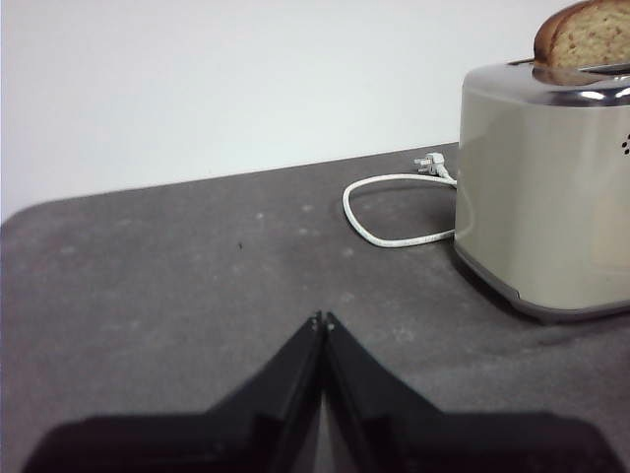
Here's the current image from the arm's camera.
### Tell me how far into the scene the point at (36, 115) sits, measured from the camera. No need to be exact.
26 in

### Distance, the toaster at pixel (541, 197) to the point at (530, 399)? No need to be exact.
5 in

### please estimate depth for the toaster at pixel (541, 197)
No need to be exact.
12 in

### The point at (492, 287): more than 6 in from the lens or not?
yep

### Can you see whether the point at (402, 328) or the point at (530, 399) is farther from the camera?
the point at (402, 328)

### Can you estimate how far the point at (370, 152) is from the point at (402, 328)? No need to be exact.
20 in

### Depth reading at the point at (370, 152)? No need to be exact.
32 in

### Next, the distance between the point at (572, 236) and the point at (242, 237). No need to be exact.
14 in

